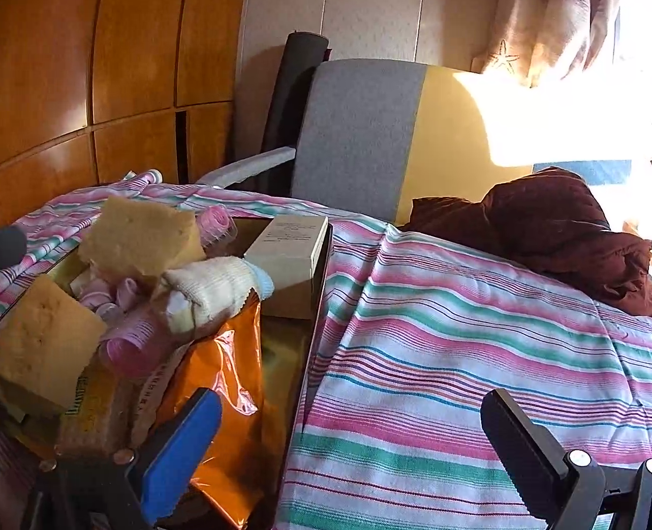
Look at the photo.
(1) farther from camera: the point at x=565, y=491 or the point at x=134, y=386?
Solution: the point at x=134, y=386
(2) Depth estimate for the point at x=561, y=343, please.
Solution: about 24.9 centimetres
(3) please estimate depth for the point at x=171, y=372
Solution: about 13.6 centimetres
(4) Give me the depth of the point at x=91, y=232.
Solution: about 17.9 centimetres
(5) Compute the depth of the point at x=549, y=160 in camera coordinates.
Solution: about 72.4 centimetres
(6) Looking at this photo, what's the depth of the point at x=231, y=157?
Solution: about 142.2 centimetres
